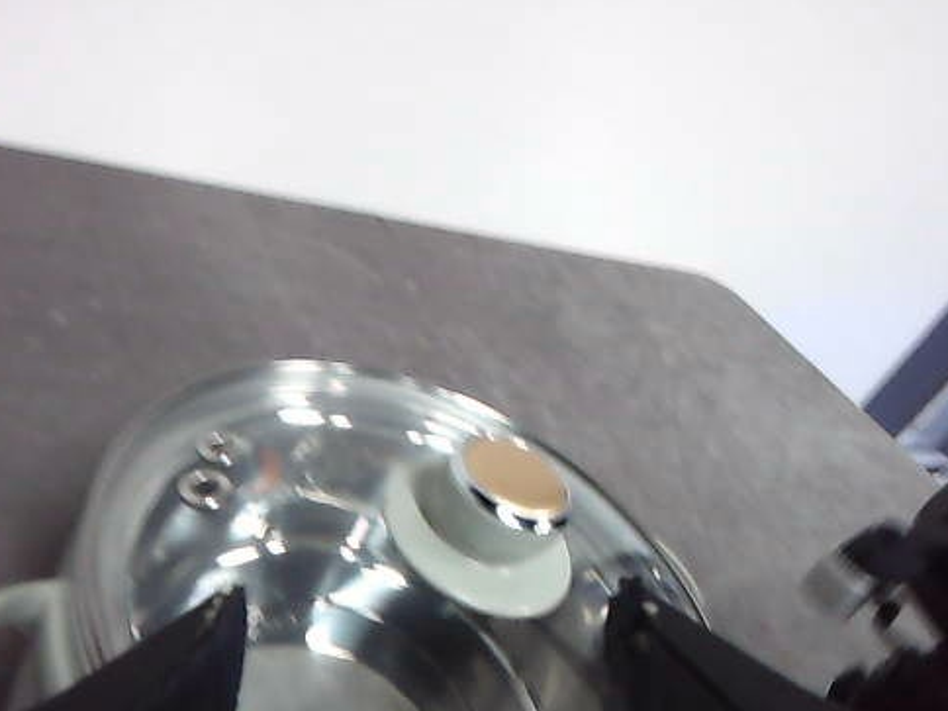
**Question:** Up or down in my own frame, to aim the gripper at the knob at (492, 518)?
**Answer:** down

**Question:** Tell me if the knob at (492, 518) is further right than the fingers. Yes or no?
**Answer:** yes

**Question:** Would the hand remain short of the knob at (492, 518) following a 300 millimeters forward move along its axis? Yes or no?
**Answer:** no

